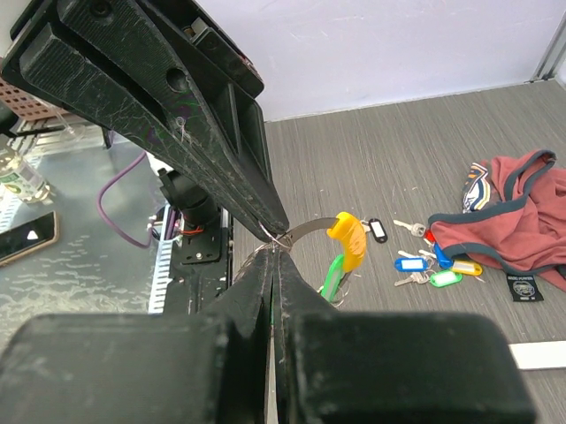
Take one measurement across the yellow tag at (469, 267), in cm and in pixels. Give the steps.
True span: about 4.2 cm
Edge pixels: (453, 264), (482, 270)
Span in pixels = sqrt((482 - 453)^2 + (270 - 264)^2) = 30 px
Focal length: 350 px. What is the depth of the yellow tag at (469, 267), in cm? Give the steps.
Depth = focal length * true span / span in pixels = 350 * 4.2 / 30 = 49.0 cm
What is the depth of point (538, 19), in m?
0.69
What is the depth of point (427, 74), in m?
0.78
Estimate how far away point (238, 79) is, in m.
0.18
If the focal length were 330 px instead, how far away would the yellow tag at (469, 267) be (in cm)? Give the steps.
Depth = focal length * true span / span in pixels = 330 * 4.2 / 30 = 46.2 cm
